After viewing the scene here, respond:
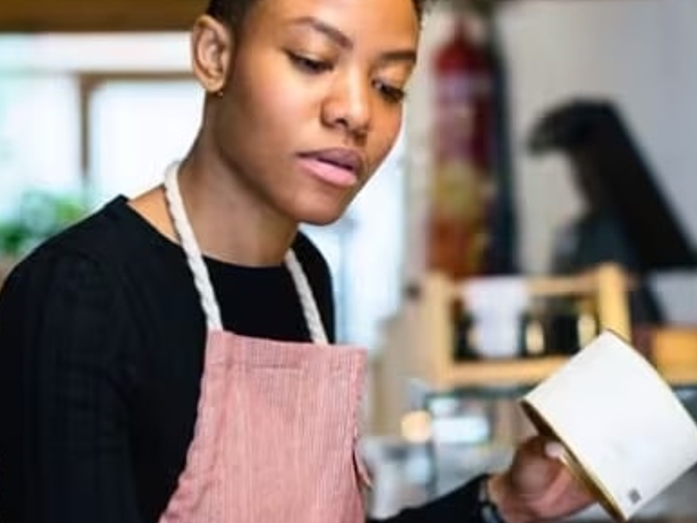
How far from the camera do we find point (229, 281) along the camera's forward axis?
1.25m

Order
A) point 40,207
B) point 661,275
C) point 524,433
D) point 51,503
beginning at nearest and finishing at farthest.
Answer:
point 51,503 → point 524,433 → point 661,275 → point 40,207

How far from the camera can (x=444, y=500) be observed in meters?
1.51

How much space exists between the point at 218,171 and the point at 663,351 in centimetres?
158

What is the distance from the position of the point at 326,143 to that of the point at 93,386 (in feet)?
0.72

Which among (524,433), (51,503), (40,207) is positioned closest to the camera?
(51,503)

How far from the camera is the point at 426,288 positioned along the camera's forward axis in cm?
288

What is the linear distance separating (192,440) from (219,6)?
0.98ft

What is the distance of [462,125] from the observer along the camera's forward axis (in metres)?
3.95

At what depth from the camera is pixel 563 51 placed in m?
3.97

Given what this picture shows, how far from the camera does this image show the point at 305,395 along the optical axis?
48.9 inches

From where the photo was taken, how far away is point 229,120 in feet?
3.96

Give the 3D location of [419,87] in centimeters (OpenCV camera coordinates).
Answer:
(16, -39, 415)

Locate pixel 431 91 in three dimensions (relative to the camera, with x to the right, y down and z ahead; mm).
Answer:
(185, -377, 4048)

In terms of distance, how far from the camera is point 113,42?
1075cm

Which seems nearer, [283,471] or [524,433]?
[283,471]

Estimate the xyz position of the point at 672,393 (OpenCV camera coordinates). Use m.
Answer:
(0.22, 0.09, 1.25)

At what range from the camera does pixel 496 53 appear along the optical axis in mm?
4029

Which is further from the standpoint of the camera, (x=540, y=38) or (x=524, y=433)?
(x=540, y=38)

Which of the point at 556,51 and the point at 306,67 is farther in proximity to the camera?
the point at 556,51

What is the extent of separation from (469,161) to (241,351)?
276 cm

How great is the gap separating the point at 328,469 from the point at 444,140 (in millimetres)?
2797

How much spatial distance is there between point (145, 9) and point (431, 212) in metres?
3.82
